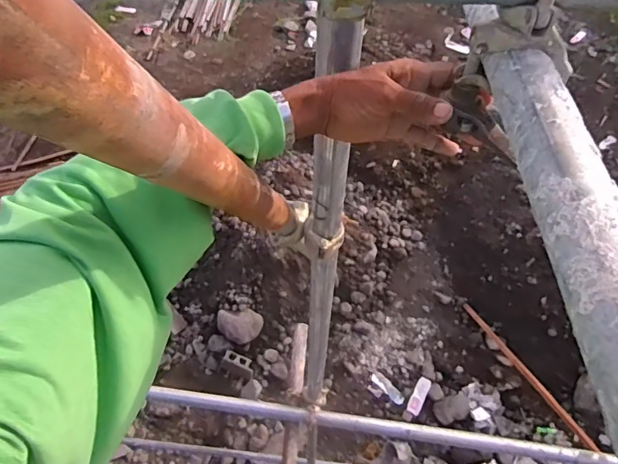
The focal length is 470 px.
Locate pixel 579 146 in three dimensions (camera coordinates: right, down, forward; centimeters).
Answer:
(17.6, -5.5, 30.7)

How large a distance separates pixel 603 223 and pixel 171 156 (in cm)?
24.1

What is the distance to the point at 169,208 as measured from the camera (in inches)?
15.89

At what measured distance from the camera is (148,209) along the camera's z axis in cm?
39.3

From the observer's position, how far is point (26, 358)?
27.4cm

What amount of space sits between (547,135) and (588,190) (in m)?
0.056

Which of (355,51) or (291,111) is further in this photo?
(355,51)

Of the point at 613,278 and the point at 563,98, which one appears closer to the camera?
the point at 613,278

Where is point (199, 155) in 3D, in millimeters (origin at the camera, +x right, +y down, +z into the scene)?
(-64, -45, 277)

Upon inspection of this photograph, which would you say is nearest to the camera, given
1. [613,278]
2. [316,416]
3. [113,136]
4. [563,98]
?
[113,136]

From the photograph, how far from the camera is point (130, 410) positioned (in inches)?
15.13

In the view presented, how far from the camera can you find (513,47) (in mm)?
390

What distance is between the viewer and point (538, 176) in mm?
309

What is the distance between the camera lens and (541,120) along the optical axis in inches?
12.99

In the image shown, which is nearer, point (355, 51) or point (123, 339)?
point (123, 339)

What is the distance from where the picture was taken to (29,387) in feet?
0.885

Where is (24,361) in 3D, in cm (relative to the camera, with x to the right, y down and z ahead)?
(-16.4, 7.5, 27.3)

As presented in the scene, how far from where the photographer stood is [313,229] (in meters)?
0.779

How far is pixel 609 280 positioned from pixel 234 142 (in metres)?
0.298

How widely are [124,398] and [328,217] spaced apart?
1.451ft

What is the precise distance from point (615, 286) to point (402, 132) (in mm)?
306

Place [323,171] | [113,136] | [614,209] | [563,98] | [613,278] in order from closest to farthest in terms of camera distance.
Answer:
[113,136]
[613,278]
[614,209]
[563,98]
[323,171]

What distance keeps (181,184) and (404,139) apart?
11.69 inches
